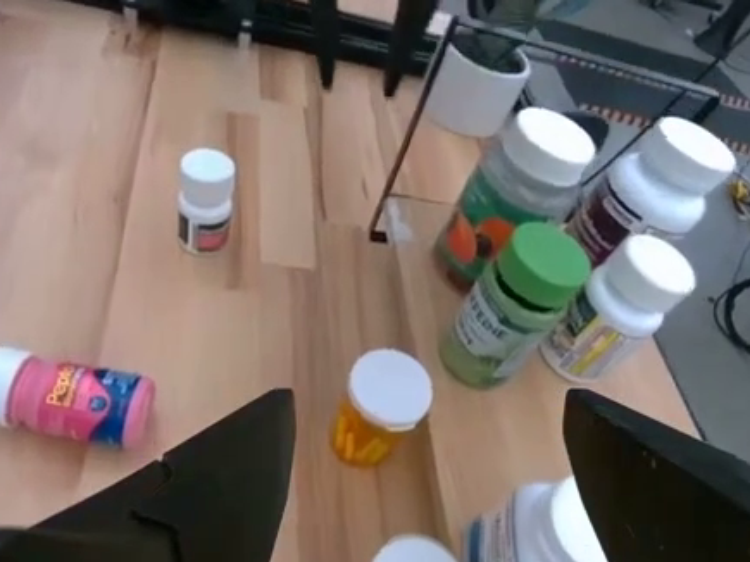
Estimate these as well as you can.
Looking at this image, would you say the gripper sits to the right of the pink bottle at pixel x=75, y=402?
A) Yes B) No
A)
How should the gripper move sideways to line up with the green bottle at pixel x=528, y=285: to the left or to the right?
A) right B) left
A)
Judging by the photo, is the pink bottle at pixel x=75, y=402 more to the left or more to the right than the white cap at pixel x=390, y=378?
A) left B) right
A)
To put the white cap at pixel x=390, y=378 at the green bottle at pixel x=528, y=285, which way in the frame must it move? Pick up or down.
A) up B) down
A)
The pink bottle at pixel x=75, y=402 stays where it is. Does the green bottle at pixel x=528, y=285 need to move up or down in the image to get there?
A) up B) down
B)
